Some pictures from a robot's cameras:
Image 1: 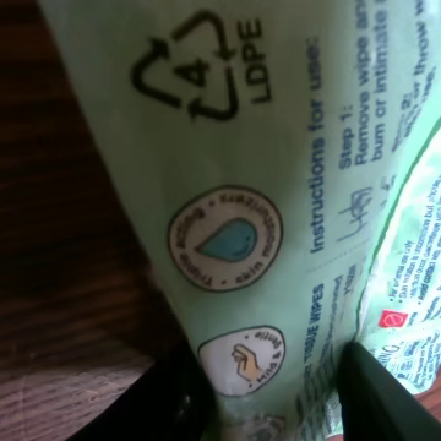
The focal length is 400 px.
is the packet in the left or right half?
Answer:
right
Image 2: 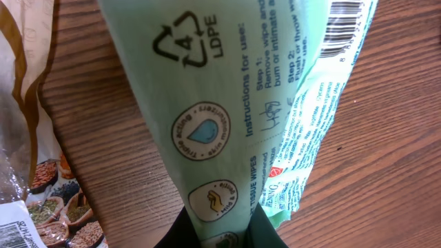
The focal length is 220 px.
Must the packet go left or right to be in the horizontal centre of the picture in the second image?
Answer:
right
